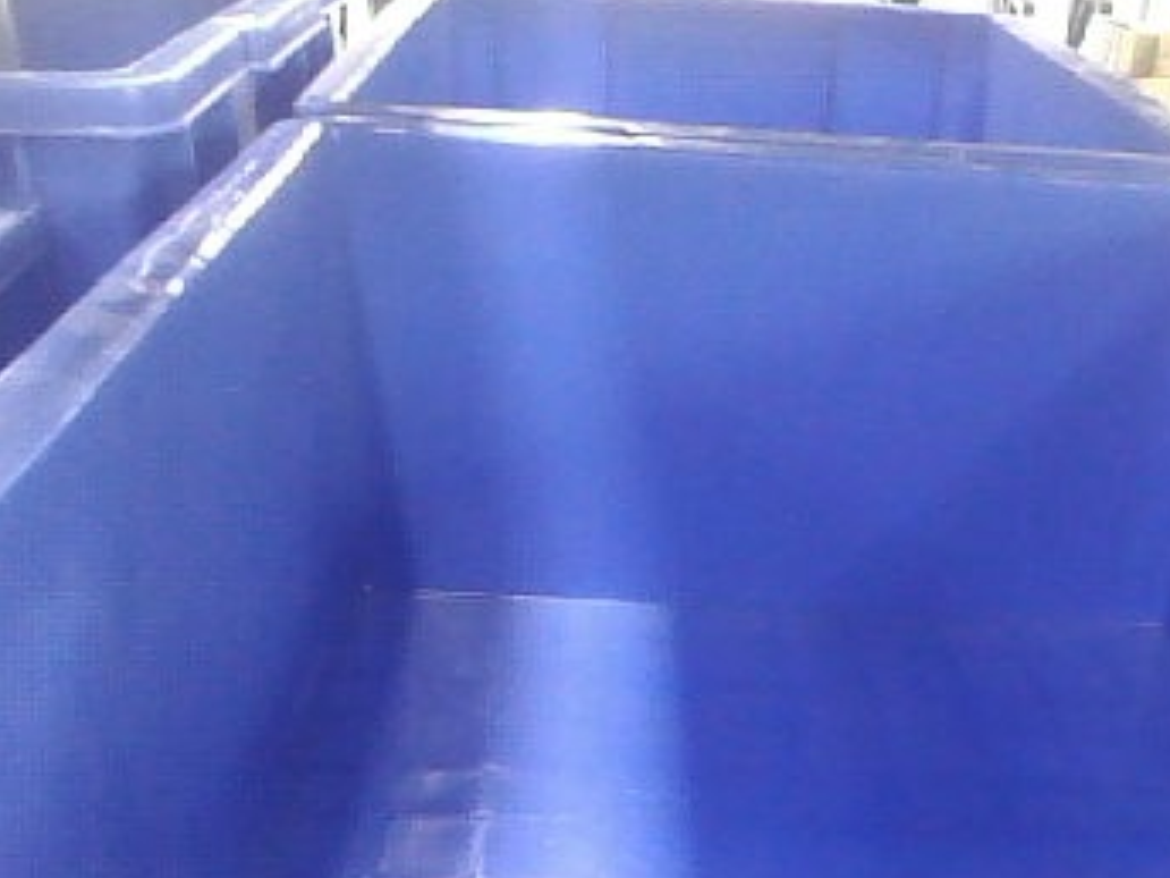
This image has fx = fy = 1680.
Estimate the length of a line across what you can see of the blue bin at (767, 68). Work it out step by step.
Real span ≈ 34.1 cm
Edge pixels: (366, 43), (1140, 92)
Span in pixels = √((1140 − 366)² + (92 − 43)²) = 776 px
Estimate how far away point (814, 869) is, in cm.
48.2
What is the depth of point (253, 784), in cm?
44.1
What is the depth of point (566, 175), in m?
0.563
